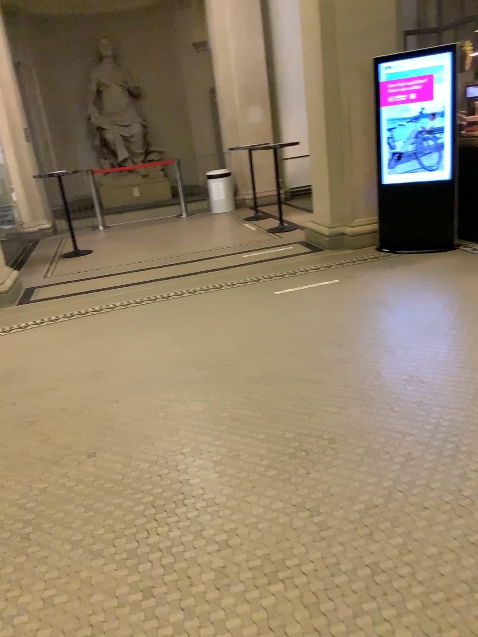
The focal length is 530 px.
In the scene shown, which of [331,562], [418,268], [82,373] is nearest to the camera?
[331,562]

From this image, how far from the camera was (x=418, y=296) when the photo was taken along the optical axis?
4016 millimetres

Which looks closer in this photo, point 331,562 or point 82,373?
point 331,562

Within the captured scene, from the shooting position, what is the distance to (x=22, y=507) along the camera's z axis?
2.16m

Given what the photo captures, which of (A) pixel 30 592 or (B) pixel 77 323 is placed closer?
(A) pixel 30 592

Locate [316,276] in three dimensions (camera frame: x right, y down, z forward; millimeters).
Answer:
(725, -327, 4887)

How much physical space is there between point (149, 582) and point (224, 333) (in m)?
2.19

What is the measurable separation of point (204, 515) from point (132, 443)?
2.22 feet

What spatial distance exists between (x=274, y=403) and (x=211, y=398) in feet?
1.16

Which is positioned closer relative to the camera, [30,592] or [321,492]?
[30,592]

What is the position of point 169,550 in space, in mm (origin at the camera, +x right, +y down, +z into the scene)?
(-238, 827, 1830)

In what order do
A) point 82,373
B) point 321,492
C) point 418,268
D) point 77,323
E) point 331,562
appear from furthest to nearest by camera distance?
point 418,268
point 77,323
point 82,373
point 321,492
point 331,562

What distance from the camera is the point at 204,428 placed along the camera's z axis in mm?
2578

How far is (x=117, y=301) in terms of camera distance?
489cm

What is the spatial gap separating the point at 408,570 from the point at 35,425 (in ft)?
6.59

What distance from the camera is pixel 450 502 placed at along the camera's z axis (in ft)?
6.18

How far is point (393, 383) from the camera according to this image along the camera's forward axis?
2770mm

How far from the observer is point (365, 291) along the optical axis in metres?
4.28

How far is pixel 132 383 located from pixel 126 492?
1.07 meters

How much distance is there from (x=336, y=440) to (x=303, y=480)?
0.31m

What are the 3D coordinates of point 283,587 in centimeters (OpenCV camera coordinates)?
(14, 85, 163)

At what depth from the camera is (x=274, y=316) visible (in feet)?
13.1

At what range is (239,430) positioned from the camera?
2.52 meters
